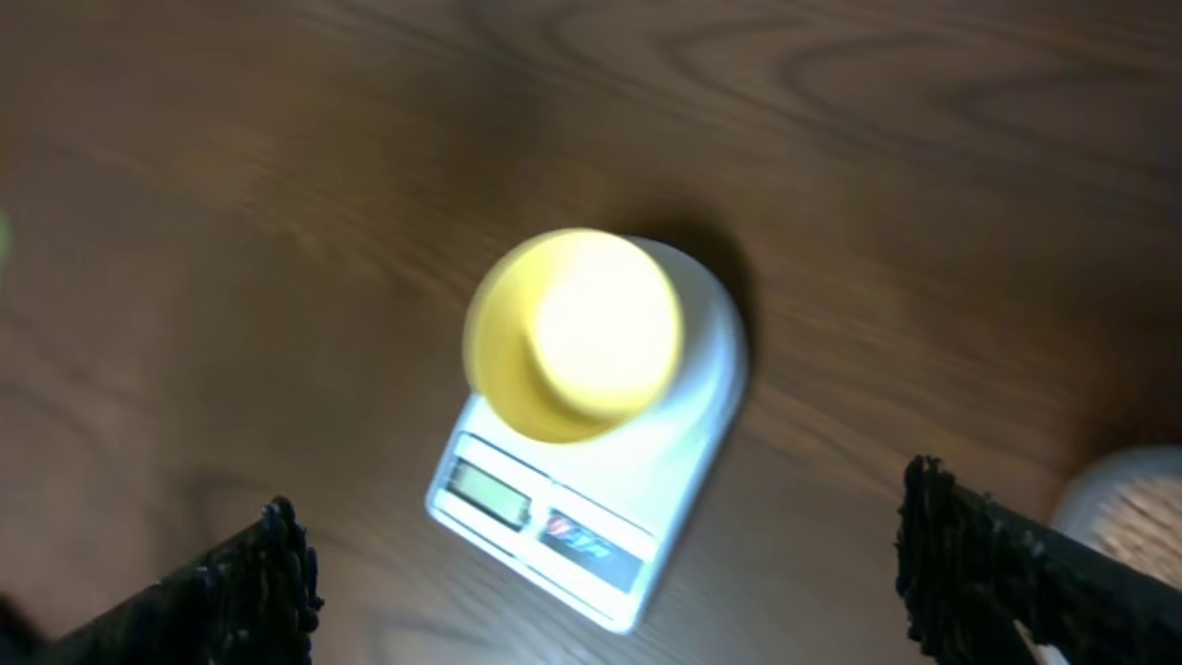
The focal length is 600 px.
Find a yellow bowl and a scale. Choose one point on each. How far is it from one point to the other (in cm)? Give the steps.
Yellow bowl: pixel (573, 326), depth ~ 36.7 cm
Scale: pixel (573, 508), depth ~ 36.0 cm
Difference in the image plane ~ 11.0 cm
Depth difference = 36.7 - 36.0 = 0.7 cm
Distance = sqrt(difference in the image plane**2 + depth difference**2) = sqrt(11.0**2 + 0.7**2) = 11.0 cm
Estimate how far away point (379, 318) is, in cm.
46.7
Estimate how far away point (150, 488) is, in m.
0.495
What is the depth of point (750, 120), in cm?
41.2
